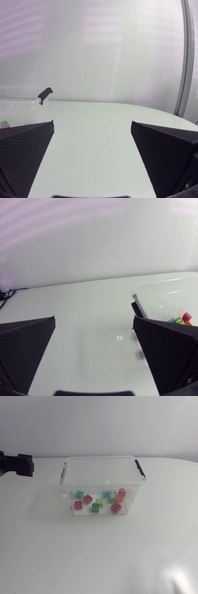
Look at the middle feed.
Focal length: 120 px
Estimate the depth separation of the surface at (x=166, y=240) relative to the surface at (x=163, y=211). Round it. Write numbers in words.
Ten centimetres
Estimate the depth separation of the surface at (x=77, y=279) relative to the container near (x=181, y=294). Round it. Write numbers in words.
Sixteen centimetres
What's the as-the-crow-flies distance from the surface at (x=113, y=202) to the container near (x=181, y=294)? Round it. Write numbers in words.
Fifty-five centimetres
